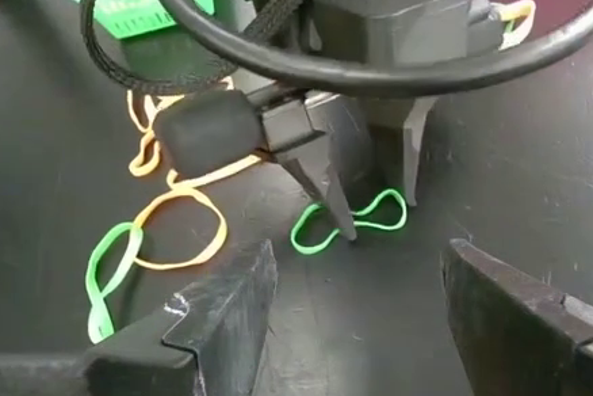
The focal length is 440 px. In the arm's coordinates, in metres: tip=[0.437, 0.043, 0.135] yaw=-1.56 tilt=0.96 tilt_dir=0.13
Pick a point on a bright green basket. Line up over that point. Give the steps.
Bright green basket: pixel (130, 14)
Spot straight below the gripper: (388, 372)
Offset right in the image ≈ -0.188 m
Offset up in the image ≈ 0.271 m
Image right, in the arm's axes = (cos(yaw), sin(yaw)) = (cos(-1.56), sin(-1.56)) = (0.011, -1.000)
Image up, in the arm's axes = (-sin(yaw), cos(yaw)) = (1.000, 0.011)
Move = offset right · image right + offset up · image up = -0.188 · (0.011, -1.000) + 0.271 · (1.000, 0.011) = (0.269, 0.191) m
Goal = tip + move = (0.437, 0.043) + (0.269, 0.191) = (0.706, 0.234) m
Length of the move = √(0.269² + 0.191²) = 0.330 m
Lined up to begin with (within 0.02 m)? 0.330 ≥ 0.02, so no
